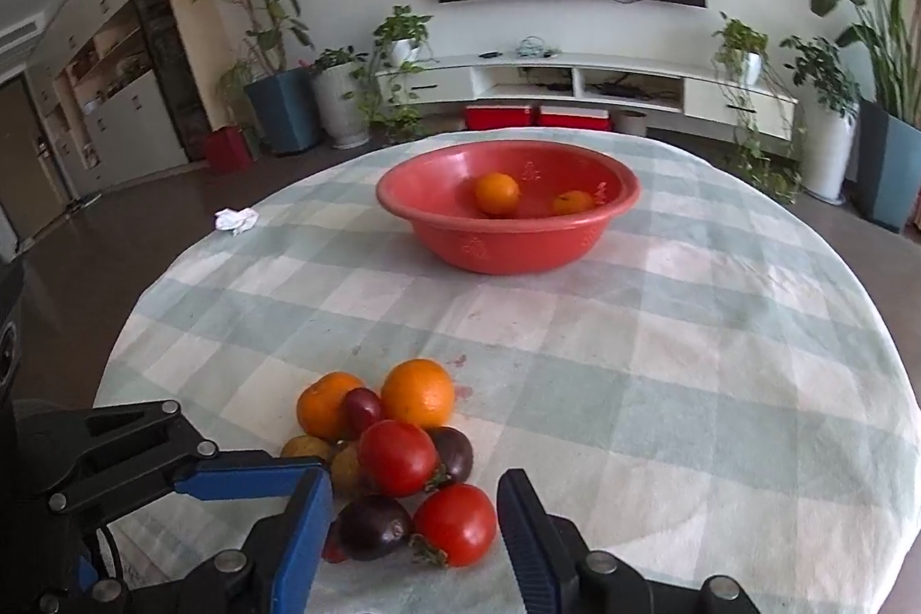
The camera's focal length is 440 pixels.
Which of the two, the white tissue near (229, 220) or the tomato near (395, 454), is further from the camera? The white tissue is the more distant one.
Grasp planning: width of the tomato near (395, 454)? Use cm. Something like 3.1cm.
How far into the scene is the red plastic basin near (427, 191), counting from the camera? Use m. Close to 0.353m.
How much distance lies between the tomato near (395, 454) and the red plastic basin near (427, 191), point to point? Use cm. Around 26.7cm.
